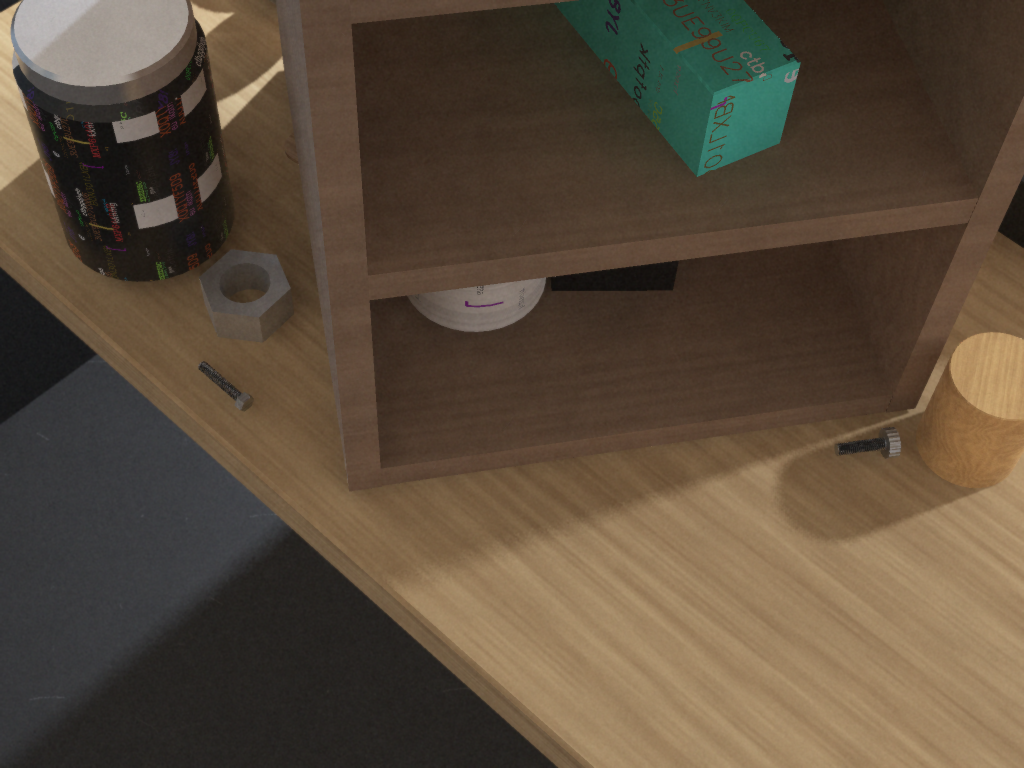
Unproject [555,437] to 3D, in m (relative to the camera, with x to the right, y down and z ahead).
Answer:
(0.020, 0.024, 0.682)

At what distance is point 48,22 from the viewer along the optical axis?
65.3 cm

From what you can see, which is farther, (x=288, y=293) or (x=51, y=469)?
(x=51, y=469)

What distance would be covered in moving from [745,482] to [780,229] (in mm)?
152

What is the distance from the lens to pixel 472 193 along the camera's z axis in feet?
1.910

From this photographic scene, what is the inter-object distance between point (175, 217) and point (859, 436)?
1.105 ft

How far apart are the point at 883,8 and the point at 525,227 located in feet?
0.660

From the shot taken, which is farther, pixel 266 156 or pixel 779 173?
pixel 266 156

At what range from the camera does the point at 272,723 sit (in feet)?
4.394

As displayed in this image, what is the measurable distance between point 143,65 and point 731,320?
0.293m

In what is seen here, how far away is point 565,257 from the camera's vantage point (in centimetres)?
57.1

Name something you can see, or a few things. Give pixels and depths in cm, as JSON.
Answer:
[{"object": "cylinder", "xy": [976, 413], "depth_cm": 65.3}, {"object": "jar", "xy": [126, 131], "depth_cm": 65.5}]

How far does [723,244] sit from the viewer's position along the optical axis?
1.915 feet

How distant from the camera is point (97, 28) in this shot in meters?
0.652

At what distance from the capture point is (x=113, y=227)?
2.313 feet

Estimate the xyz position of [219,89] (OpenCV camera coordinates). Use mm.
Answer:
(-159, -160, 822)

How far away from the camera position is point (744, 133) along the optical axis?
1.916 ft
